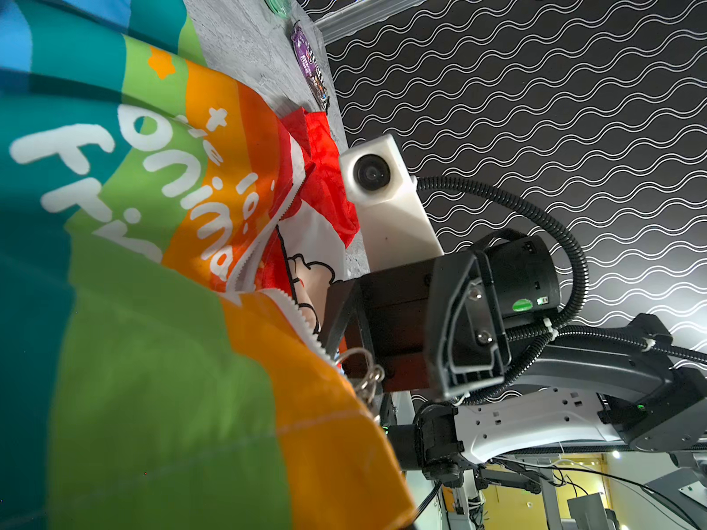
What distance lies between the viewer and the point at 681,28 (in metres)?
0.48

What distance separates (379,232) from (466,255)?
51mm

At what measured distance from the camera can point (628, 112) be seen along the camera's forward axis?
529 millimetres

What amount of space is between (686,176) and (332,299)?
2.492 ft

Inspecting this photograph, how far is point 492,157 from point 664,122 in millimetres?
302

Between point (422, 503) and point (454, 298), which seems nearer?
point (454, 298)

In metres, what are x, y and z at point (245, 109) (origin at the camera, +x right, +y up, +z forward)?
(-0.073, 0.100, 0.202)

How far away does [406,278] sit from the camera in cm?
16.8

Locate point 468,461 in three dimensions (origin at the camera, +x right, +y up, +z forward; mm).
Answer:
(166, -261, 426)

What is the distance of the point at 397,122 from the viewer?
2.188 ft

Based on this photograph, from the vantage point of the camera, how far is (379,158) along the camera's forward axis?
0.16 metres

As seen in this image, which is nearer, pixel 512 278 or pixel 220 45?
pixel 512 278

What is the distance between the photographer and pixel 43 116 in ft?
0.34

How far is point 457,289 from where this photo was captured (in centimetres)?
12.4

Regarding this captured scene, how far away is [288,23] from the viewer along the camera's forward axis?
44.6cm

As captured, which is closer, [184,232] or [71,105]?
[71,105]

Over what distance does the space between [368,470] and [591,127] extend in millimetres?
738

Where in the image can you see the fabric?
[132, 321]
